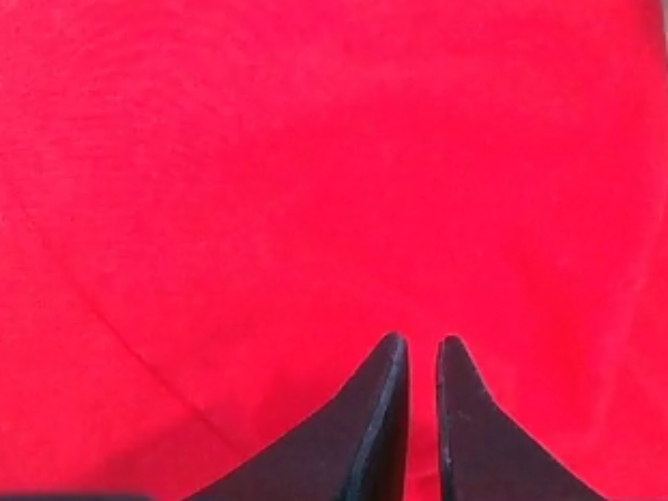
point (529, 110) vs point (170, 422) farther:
point (529, 110)
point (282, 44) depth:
22.0 cm
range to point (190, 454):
20.1 cm
